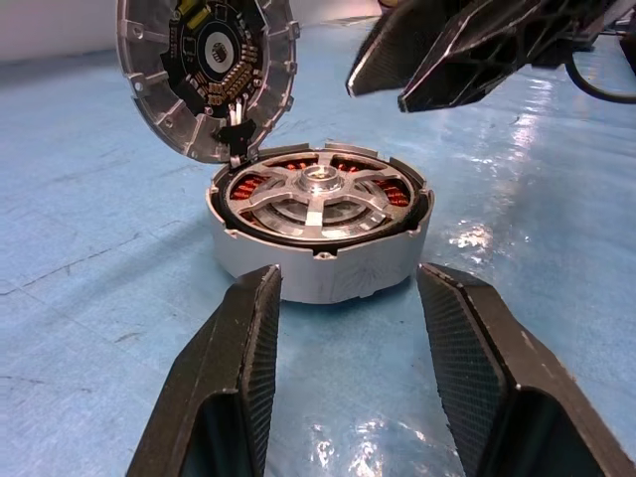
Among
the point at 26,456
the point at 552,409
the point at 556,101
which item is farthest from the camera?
the point at 556,101

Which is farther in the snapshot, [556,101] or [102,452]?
[556,101]

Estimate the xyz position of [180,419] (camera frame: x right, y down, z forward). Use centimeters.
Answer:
(-2.1, 2.7, 5.8)

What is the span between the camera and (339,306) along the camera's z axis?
0.153 meters

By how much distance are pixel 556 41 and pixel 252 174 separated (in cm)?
12.3

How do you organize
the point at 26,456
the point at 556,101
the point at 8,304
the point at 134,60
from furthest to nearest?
the point at 556,101 → the point at 8,304 → the point at 134,60 → the point at 26,456

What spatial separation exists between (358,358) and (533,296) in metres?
0.083

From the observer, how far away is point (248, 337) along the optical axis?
7.2cm

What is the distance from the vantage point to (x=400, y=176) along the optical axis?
0.586 ft

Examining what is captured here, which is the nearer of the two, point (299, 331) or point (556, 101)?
point (299, 331)

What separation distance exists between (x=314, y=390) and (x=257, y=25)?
147mm

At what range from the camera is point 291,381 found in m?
0.124

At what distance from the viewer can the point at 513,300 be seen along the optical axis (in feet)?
0.520

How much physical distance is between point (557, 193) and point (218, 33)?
0.698 ft

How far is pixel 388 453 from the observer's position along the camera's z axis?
0.107m

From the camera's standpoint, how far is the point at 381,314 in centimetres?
15.0

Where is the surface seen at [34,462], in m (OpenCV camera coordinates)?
(-0.075, 0.058, 0.102)

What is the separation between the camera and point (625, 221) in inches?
8.42

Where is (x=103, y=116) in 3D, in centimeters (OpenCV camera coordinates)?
(-18.2, -10.7, 32.8)

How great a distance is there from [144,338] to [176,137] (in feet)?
0.245

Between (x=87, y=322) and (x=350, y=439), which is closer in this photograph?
(x=350, y=439)

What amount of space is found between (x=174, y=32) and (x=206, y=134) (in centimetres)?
3.9

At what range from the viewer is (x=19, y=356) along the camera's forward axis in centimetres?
13.0
